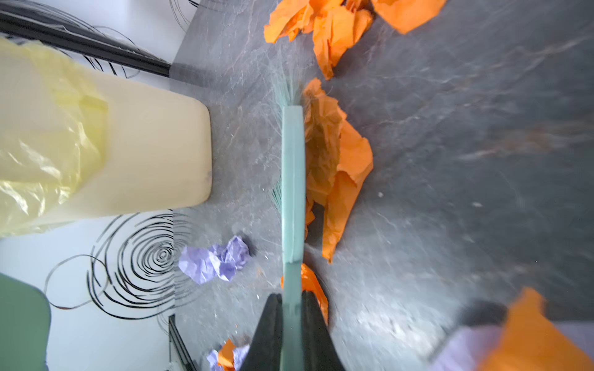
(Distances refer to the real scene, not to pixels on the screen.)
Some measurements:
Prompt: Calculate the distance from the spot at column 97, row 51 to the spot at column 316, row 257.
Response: 0.770 metres

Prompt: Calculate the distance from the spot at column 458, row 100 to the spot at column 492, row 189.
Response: 0.043 metres

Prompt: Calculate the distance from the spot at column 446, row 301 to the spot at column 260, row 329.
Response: 0.098 metres

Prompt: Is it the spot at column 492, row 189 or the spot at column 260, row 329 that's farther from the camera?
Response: The spot at column 492, row 189

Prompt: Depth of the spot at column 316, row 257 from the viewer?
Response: 0.176 metres

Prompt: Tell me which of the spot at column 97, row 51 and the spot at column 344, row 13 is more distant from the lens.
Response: The spot at column 97, row 51

